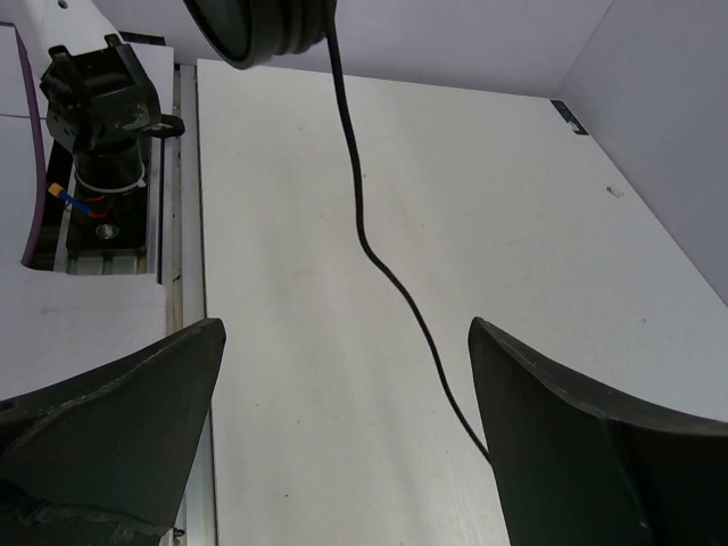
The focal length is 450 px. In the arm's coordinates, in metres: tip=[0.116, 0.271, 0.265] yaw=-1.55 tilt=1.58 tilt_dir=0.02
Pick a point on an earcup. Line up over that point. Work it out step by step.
Earcup: pixel (267, 29)
Going straight down, the gripper lands at: (272, 504)
Error right in the image ≈ -0.040 m
Error up in the image ≈ 0.055 m
Image right, in the arm's axes = (cos(yaw), sin(yaw)) = (cos(-1.55), sin(-1.55)) = (0.021, -1.000)
Image up, in the arm's axes = (-sin(yaw), cos(yaw)) = (1.000, 0.021)
Move = error right × image right + error up × image up = -0.040 × (0.021, -1.000) + 0.055 × (1.000, 0.021) = (0.054, 0.041) m
Goal = tip + move = (0.116, 0.271) + (0.054, 0.041) = (0.170, 0.312) m
Distance to move = √(0.054² + 0.041²) = 0.068 m
Already lined up (within 0.02 m)? 0.068 ≥ 0.02, so no
